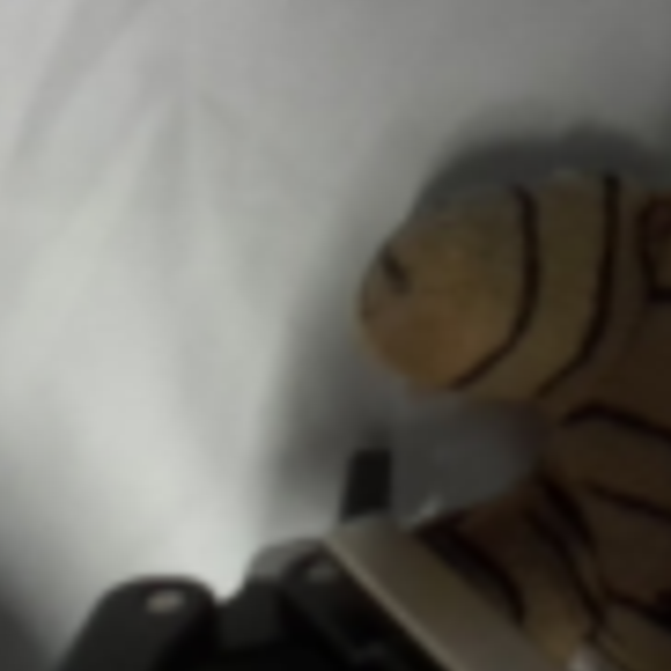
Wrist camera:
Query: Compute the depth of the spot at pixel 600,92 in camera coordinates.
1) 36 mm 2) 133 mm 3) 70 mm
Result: 2) 133 mm
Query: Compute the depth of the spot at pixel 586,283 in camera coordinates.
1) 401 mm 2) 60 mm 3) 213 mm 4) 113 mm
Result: 4) 113 mm
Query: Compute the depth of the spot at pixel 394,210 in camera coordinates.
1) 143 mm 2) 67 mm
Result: 1) 143 mm
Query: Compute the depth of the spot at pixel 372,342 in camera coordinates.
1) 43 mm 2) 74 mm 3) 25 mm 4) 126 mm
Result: 4) 126 mm
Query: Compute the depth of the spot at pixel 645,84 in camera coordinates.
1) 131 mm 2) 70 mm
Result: 1) 131 mm
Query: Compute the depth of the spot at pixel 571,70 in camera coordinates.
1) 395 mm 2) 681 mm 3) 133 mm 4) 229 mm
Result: 3) 133 mm
